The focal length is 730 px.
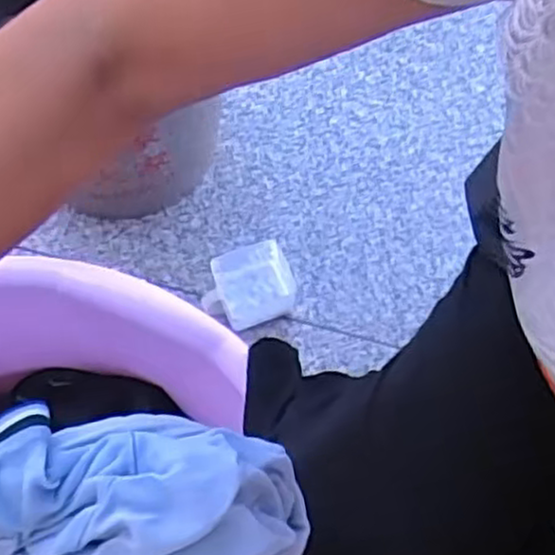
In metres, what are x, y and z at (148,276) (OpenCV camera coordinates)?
(-0.149, -0.001, 0.833)

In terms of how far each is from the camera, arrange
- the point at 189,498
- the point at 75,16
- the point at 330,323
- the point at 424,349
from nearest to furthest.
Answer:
1. the point at 189,498
2. the point at 75,16
3. the point at 424,349
4. the point at 330,323

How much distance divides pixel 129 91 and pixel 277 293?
0.529m

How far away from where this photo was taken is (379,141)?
0.898m

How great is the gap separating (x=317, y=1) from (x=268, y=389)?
1.079 ft

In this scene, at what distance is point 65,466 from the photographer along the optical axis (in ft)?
0.844

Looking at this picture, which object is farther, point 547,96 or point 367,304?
point 367,304

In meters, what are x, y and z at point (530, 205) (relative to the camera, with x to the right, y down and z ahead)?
(0.099, -0.028, 0.291)

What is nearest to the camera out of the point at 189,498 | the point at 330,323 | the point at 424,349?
the point at 189,498

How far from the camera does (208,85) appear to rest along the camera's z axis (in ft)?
1.041

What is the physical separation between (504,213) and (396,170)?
59.8 cm

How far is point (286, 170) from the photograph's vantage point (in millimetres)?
888

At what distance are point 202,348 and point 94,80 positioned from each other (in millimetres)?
322

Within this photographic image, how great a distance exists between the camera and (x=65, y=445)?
26.5cm

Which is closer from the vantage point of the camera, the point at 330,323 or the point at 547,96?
the point at 547,96

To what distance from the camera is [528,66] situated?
24.3 centimetres

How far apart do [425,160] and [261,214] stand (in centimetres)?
20.9

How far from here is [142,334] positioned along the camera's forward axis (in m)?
0.623

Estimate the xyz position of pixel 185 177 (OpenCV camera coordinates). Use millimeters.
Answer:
(-112, -120, 877)

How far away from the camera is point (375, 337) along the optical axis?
812 mm

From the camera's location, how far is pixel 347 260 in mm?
844

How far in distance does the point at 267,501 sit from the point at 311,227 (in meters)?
0.611

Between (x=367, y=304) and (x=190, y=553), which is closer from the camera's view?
(x=190, y=553)
